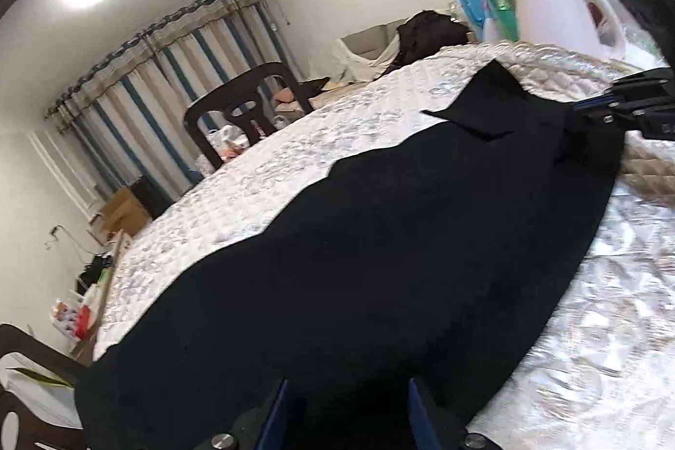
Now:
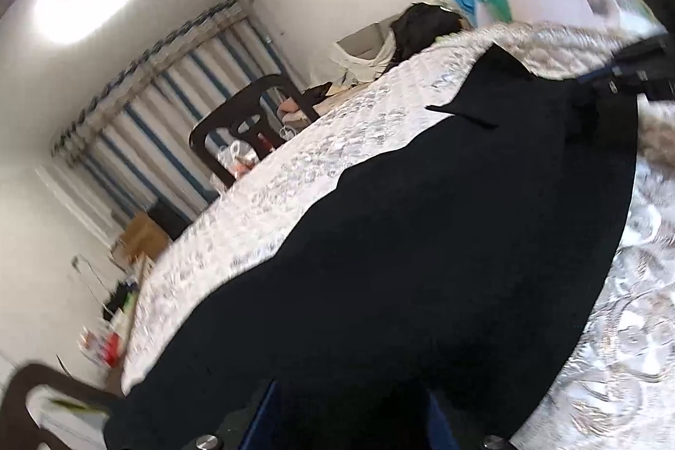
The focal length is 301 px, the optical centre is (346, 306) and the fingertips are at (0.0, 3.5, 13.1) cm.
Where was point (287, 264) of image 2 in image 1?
[274, 247]
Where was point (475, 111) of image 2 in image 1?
[472, 121]
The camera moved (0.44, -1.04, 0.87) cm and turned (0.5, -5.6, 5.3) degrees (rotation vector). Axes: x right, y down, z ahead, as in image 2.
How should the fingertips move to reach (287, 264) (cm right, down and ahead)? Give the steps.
In image 1: (274, 247)
Lens distortion: too large to triangulate
Estimated depth: about 18.7 cm
Right of the camera: about -3.8 cm
Down from the camera: about -2.7 cm
From the fingertips = (right, down, depth) - fingertips = (-3.8, -2.7, 18.7) - (0.0, 3.5, 13.1) = (-3.8, -6.2, 5.6) cm
If I closed now, would that point be between the fingertips? no
